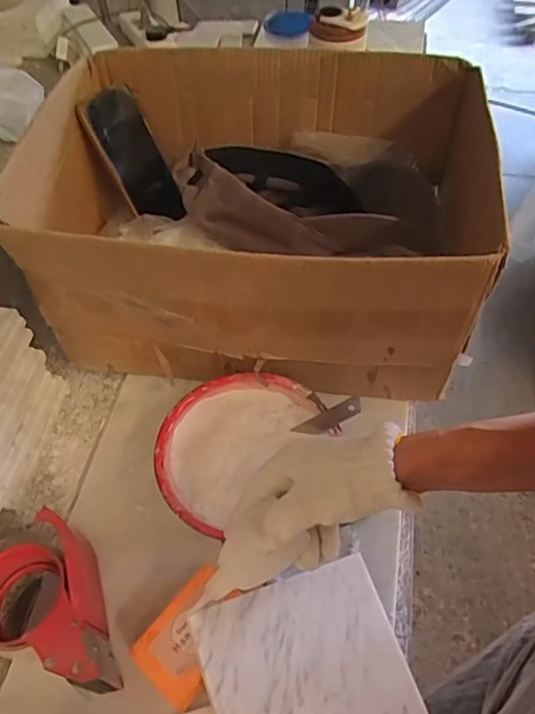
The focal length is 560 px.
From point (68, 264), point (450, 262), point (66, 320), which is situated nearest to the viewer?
point (450, 262)

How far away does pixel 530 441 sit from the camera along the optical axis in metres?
0.369

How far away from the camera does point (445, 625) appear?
1.177m

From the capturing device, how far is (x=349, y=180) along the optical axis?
66.9 cm

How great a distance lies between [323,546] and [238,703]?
121 millimetres

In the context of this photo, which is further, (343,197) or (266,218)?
(343,197)

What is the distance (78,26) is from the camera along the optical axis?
109.6 cm

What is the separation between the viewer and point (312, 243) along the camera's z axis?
60.3cm

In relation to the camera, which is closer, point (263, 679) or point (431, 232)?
point (263, 679)

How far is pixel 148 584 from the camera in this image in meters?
0.483

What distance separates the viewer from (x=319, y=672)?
15.78 inches

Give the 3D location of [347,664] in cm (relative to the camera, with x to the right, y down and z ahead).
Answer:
(6.0, 23.1, 41.0)

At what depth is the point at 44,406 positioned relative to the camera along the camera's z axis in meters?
0.584

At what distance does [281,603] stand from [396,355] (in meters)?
0.245

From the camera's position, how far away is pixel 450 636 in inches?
45.85

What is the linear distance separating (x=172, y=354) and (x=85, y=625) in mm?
265

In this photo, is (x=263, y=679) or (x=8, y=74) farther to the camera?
(x=8, y=74)

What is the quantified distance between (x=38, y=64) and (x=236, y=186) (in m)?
0.722

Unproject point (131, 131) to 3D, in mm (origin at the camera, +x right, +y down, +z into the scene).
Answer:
(-179, -294, 748)

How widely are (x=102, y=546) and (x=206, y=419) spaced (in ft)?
0.497

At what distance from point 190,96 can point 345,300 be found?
1.177ft

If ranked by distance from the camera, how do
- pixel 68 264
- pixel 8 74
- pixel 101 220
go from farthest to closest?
pixel 8 74, pixel 101 220, pixel 68 264

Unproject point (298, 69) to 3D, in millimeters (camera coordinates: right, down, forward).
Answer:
(34, -316, 639)
